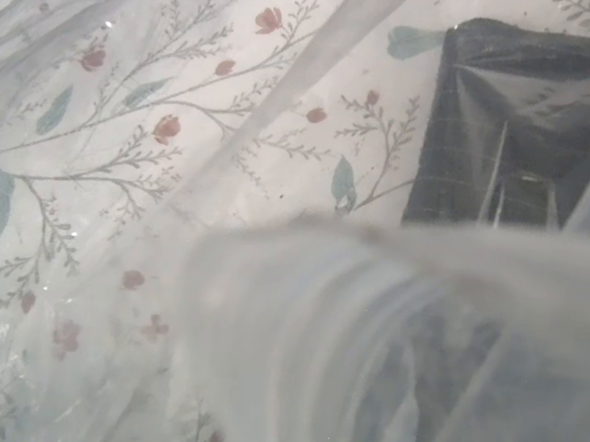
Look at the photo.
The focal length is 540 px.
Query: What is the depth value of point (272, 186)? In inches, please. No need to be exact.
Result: 10 inches
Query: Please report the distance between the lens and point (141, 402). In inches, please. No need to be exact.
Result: 9 inches
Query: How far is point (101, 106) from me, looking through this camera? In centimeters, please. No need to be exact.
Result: 31 centimeters
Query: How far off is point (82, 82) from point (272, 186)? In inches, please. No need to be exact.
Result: 5 inches
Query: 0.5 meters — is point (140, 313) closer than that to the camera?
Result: Yep
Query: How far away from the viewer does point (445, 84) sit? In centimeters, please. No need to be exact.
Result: 22 centimeters
